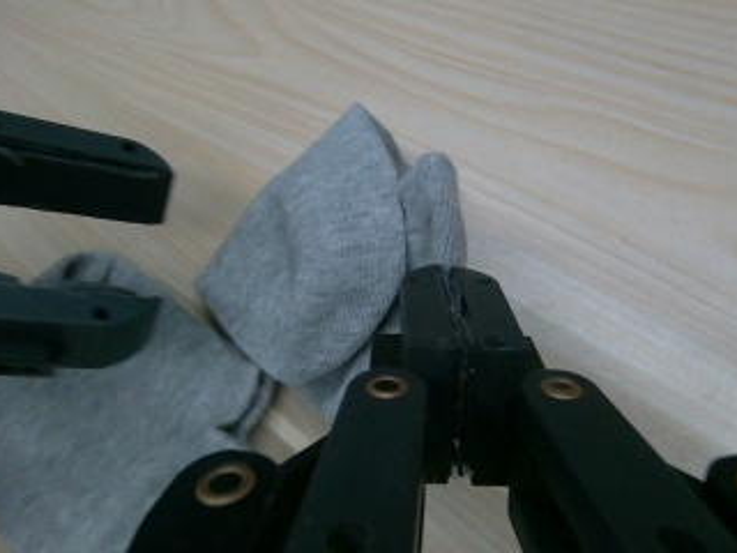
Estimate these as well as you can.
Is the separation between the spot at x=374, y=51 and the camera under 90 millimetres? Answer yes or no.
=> No
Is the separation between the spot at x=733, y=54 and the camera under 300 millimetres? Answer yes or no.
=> Yes
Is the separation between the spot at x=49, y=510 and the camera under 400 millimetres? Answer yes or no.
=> Yes
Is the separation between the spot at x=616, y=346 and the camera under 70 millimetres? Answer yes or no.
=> No
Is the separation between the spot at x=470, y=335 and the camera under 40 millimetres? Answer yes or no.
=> No
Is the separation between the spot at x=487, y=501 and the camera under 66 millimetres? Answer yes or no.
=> No
